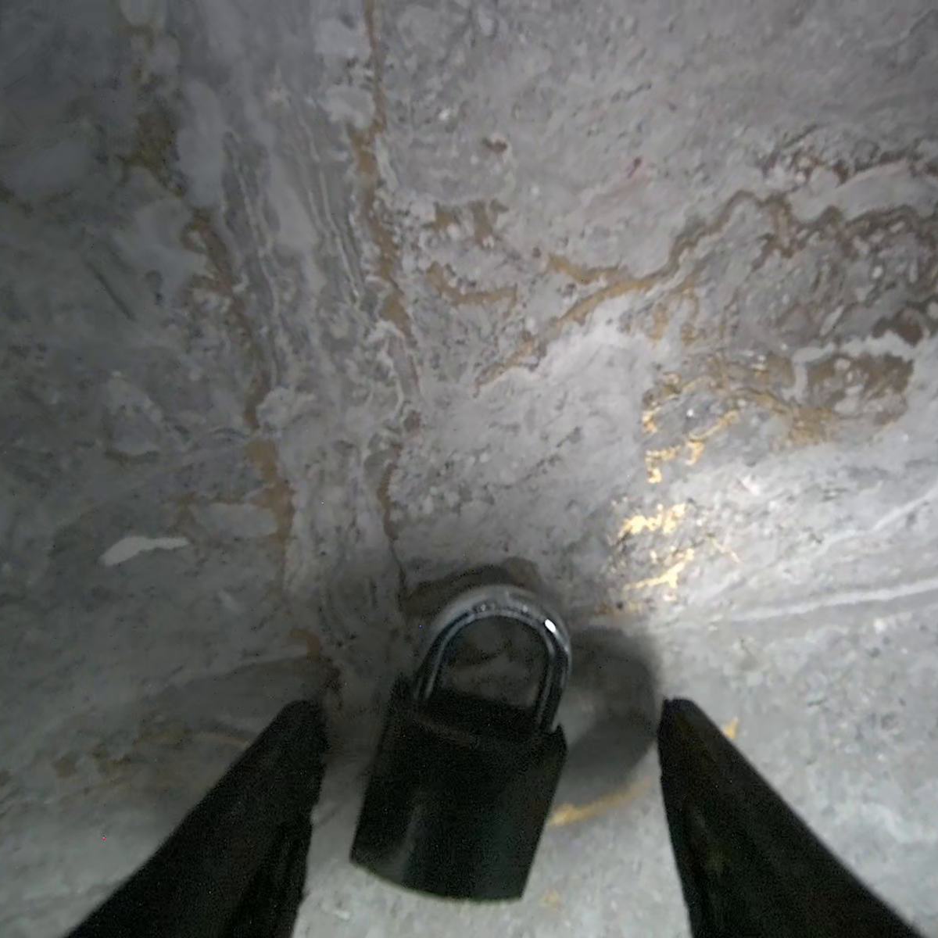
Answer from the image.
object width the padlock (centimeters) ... 3.1
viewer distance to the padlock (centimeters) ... 8.6
